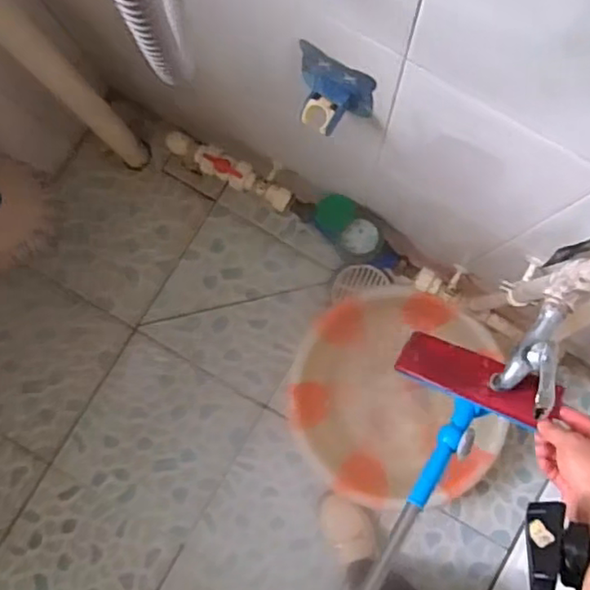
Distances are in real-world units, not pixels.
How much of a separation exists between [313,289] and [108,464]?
0.53 meters

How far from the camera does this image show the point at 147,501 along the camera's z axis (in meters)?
1.25

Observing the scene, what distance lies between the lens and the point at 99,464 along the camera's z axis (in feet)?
4.11

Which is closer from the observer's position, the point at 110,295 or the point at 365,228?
the point at 365,228

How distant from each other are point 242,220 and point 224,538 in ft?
2.08

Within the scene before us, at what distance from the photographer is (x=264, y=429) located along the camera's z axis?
1264 mm

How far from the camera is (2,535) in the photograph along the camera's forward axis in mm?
1241

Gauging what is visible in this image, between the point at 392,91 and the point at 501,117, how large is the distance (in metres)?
0.12

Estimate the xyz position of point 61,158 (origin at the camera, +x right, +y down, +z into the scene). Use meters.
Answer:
(-0.458, -0.271, 1.267)

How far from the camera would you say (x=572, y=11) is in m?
0.33

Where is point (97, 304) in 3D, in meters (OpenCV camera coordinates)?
(-0.383, 0.018, 1.258)

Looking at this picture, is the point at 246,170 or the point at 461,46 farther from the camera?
the point at 246,170

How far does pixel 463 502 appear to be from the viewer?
4.008 feet

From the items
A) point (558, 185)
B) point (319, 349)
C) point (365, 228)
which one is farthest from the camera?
point (319, 349)

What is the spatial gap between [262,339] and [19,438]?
48.9 cm

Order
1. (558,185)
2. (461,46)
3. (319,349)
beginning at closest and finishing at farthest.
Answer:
(461,46) → (558,185) → (319,349)

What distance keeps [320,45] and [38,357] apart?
0.93 meters

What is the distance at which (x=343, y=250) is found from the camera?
3.438 ft

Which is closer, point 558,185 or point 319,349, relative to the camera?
point 558,185

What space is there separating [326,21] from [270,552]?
1021 millimetres

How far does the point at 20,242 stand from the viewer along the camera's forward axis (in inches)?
40.92

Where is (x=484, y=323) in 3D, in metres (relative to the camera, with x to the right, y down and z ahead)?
(0.338, 0.051, 1.088)

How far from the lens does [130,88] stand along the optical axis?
1217 millimetres
